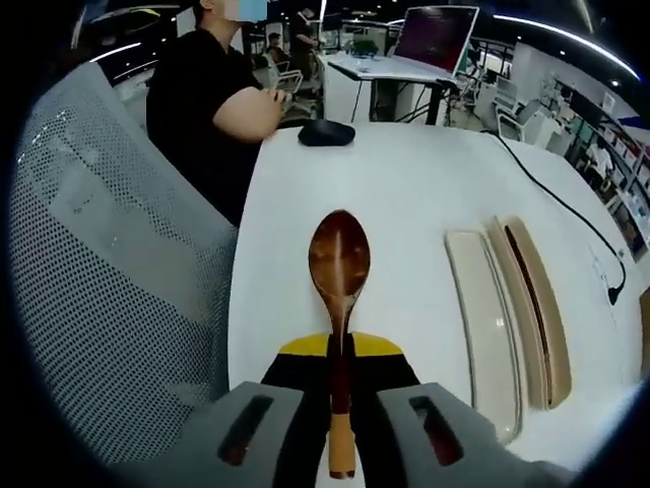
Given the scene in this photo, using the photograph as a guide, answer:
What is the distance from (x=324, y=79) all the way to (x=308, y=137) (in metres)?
1.822

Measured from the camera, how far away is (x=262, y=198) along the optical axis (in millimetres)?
256

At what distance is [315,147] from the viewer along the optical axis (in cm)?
33.5

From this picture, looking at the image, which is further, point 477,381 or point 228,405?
point 477,381

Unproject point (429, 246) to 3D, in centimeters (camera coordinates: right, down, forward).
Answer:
(9.6, 0.9, 20.5)

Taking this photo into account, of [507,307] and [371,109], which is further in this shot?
[371,109]

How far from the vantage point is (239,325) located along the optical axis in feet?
0.515

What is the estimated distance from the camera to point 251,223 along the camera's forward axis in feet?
0.754

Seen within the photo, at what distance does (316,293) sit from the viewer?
177 mm

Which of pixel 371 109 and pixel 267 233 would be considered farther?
pixel 371 109

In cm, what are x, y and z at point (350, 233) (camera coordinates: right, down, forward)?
(1.0, -0.3, 14.1)

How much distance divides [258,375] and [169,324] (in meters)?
0.087

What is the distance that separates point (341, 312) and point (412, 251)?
113 millimetres

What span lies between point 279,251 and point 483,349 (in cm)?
21.3

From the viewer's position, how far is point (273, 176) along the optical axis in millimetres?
287

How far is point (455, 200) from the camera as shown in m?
0.250

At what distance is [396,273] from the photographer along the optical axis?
0.613 feet
